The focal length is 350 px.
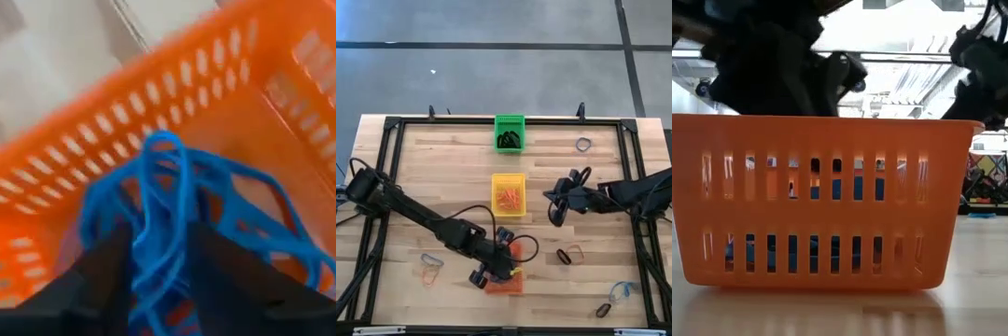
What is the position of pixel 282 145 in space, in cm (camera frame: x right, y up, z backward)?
(4.9, 1.0, -16.0)

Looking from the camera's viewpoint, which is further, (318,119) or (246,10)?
(318,119)

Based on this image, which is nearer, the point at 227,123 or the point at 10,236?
the point at 10,236

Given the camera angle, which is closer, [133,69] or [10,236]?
[133,69]

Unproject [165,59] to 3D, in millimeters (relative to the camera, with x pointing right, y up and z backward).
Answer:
(-1, 35, -114)

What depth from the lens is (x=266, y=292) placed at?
6.4cm

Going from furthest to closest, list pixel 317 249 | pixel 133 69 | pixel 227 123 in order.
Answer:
pixel 227 123, pixel 317 249, pixel 133 69

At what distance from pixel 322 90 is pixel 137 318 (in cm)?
10.6

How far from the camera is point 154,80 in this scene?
0.120 metres

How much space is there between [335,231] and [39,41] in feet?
0.546

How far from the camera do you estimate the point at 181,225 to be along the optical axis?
123mm

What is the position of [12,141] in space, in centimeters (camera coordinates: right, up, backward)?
(-5.0, 0.8, -10.8)

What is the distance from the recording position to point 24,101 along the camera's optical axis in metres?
0.173

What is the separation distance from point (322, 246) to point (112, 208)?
8.8 cm

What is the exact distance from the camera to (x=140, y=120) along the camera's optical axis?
13.5 cm

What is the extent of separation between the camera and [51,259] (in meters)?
0.152

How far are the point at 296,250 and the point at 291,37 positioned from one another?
7.8 cm

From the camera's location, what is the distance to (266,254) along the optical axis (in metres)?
0.139

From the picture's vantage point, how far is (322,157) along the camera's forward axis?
15.3cm

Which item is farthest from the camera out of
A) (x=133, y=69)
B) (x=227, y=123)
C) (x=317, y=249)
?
(x=227, y=123)

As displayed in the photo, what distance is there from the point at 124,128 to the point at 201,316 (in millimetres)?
74

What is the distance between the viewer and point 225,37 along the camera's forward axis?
12.3cm

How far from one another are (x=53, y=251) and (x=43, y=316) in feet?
0.424
